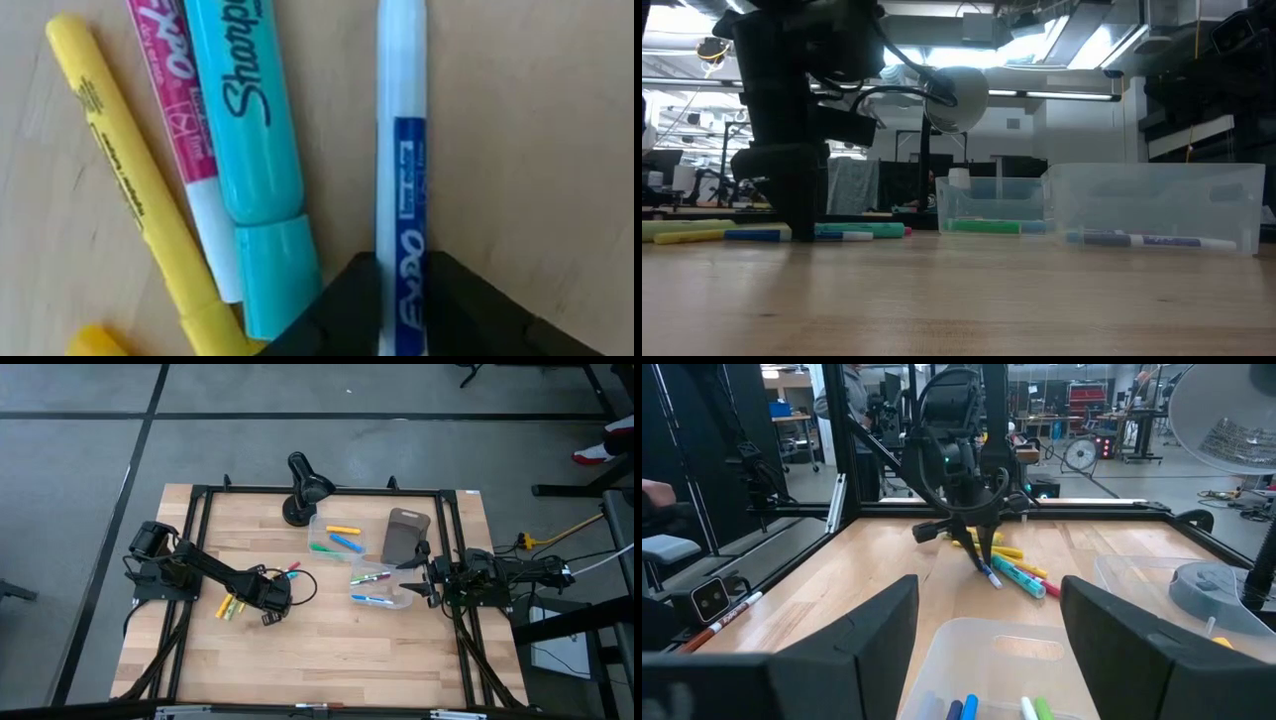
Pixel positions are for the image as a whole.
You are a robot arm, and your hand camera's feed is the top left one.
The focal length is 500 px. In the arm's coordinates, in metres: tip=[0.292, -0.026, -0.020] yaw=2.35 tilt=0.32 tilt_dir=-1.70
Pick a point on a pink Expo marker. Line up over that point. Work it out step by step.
Pink Expo marker: at (164, 77)
Spot straight below the gripper: (387, 273)
Offset right in the image ≈ -0.046 m
Offset up in the image ≈ 0.044 m
Image right, in the arm's axes = (cos(yaw), sin(yaw)) = (cos(2.35), sin(2.35)) = (-0.703, 0.711)
Image up, in the arm's axes = (-sin(yaw), cos(yaw)) = (-0.711, -0.703)
Move = offset right × image right + offset up × image up = -0.046 × (-0.703, 0.711) + 0.044 × (-0.711, -0.703) = (0.001, -0.064) m
Goal = tip + move = (0.292, -0.026) + (0.001, -0.064) = (0.293, -0.090) m
Distance to move = √(0.001² + (-0.064)²) = 0.064 m
Lined up before the move (within 0.02 m)? 0.064 ≥ 0.02, so no
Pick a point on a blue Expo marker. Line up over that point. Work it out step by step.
Blue Expo marker: at (402, 138)
Spot straight below the gripper: (387, 273)
Offset right in the image ≈ 0.004 m
Offset up in the image ≈ 0.031 m
Image right, in the arm's axes = (cos(yaw), sin(yaw)) = (cos(2.35), sin(2.35)) = (-0.703, 0.711)
Image up, in the arm's axes = (-sin(yaw), cos(yaw)) = (-0.711, -0.703)
Move = offset right × image right + offset up × image up = 0.004 × (-0.703, 0.711) + 0.031 × (-0.711, -0.703) = (-0.025, -0.019) m
Goal = tip + move = (0.292, -0.026) + (-0.025, -0.019) = (0.267, -0.045) m
Distance to move = √((-0.025)² + (-0.019)²) = 0.031 m
Lined up before the move (within 0.02 m)? 0.031 ≥ 0.02, so no
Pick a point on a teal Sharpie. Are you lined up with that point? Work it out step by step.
Teal Sharpie: at (240, 91)
Spot straight below the gripper: (387, 273)
Offset right in the image ≈ -0.026 m
Offset up in the image ≈ 0.039 m
Image right, in the arm's axes = (cos(yaw), sin(yaw)) = (cos(2.35), sin(2.35)) = (-0.703, 0.711)
Image up, in the arm's axes = (-sin(yaw), cos(yaw)) = (-0.711, -0.703)
Move = offset right × image right + offset up × image up = -0.026 × (-0.703, 0.711) + 0.039 × (-0.711, -0.703) = (-0.009, -0.046) m
Goal = tip + move = (0.292, -0.026) + (-0.009, -0.046) = (0.283, -0.072) m
Distance to move = √((-0.009)² + (-0.046)²) = 0.047 m
Lined up (within 0.02 m)? 0.047 ≥ 0.02, so no
